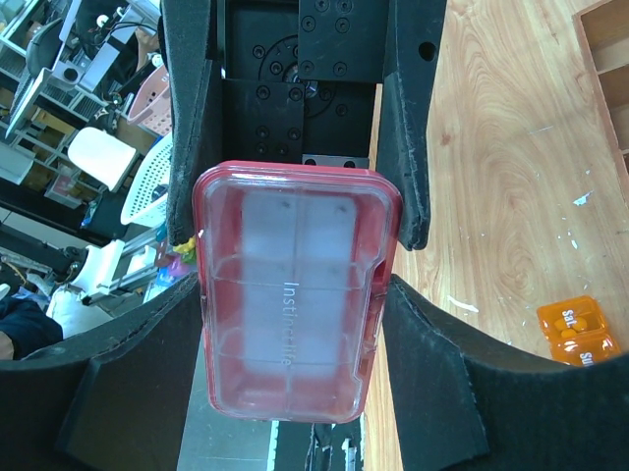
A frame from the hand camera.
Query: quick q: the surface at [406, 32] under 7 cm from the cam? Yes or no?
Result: No
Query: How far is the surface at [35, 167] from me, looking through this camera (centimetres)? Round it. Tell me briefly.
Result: It's roughly 418 cm from the lens.
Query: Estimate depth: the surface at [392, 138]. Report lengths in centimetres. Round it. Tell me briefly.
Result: That's 13 cm.
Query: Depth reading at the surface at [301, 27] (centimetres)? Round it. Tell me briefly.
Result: It's 16 cm away.
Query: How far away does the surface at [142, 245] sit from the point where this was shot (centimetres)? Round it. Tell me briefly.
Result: Approximately 94 cm.
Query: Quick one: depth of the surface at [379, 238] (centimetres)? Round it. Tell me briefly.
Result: It's roughly 12 cm from the lens.
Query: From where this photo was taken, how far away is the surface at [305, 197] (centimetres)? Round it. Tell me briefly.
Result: It's roughly 12 cm from the lens.
